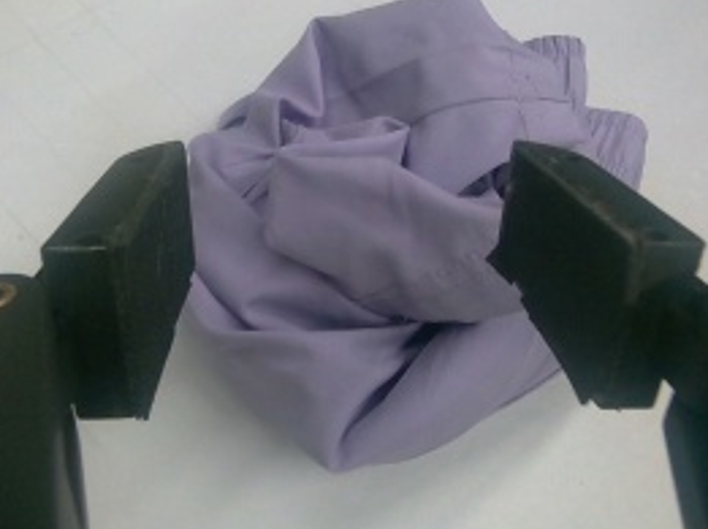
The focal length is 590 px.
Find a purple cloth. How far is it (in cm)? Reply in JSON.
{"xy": [359, 318], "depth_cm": 18.7}
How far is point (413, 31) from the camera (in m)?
0.201
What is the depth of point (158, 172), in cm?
9.5
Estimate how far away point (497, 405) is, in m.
0.192
